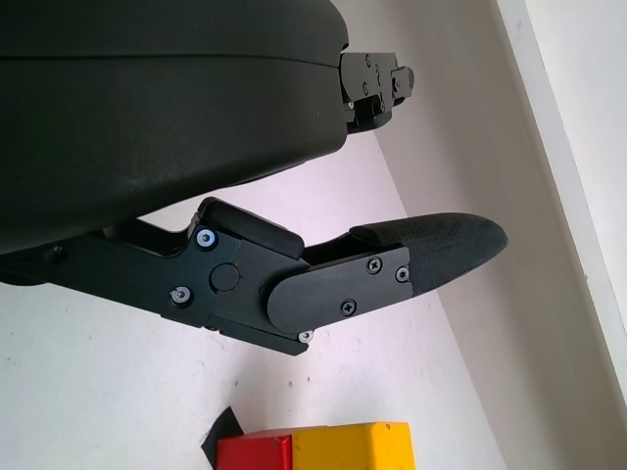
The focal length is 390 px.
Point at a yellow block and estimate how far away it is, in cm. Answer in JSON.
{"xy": [373, 446], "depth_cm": 17.1}
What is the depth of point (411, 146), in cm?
54.3
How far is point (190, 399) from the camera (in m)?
0.20
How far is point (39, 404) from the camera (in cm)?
14.8
